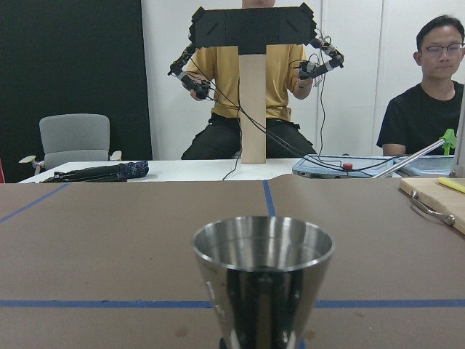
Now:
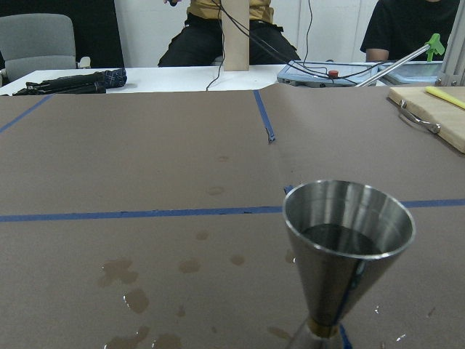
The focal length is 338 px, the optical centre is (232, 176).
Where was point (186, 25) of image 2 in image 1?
[209, 123]
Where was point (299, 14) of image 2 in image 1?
[317, 114]
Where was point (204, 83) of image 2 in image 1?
[221, 174]
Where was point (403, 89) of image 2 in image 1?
[414, 180]
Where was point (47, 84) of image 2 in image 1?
[72, 174]
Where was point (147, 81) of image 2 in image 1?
[168, 172]
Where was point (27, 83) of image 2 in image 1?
[55, 173]
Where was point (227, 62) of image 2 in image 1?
[245, 156]
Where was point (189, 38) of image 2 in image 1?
[212, 135]
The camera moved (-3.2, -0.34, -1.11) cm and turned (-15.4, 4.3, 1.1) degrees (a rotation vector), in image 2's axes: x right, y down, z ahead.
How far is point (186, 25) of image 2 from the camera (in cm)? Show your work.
Same point in image 1: (209, 123)
Lens distortion: small
Without the rotation = (209, 123) rotated by (15.4, -4.3, -1.1) degrees = (178, 23)
Disparity in x = 178 - 186 = -8 px, too small to triangulate
Estimated depth ~ 158.0 cm
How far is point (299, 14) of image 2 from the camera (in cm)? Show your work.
Same point in image 1: (317, 114)
Lens distortion: small
Without the rotation = (317, 114) rotated by (15.4, -4.3, -1.1) degrees = (295, 13)
Disparity in x = 295 - 299 = -4 px, too small to triangulate
Estimated depth ~ 234.6 cm
